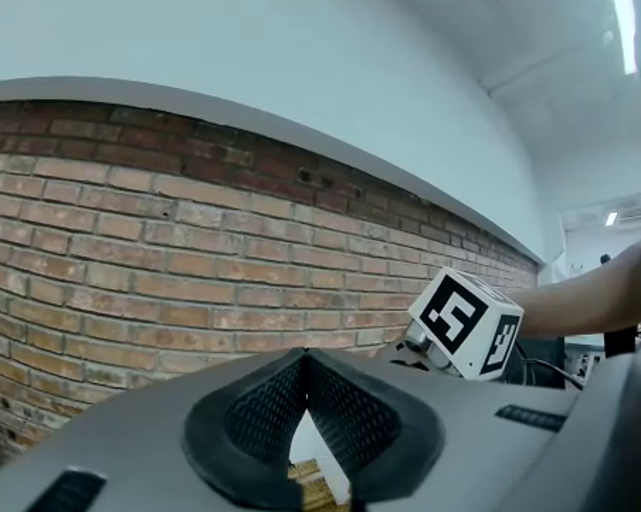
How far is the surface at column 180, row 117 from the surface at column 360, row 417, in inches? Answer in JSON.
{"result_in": 25.9}
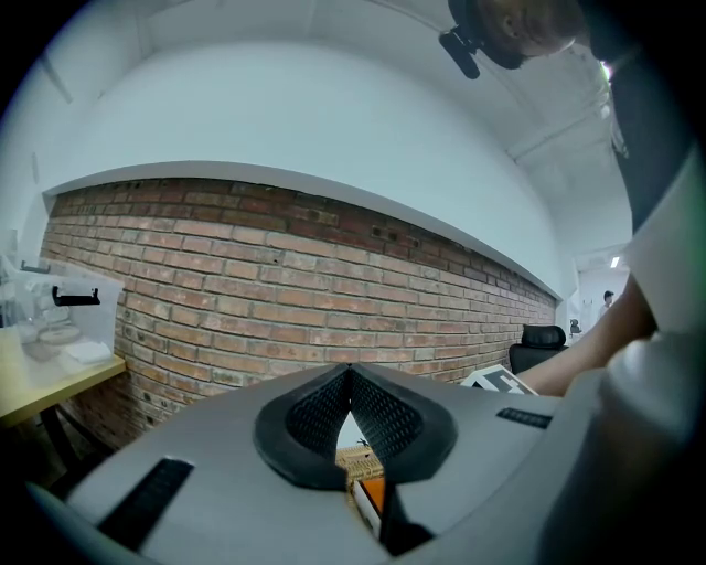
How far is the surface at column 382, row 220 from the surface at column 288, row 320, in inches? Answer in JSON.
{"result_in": 20.0}
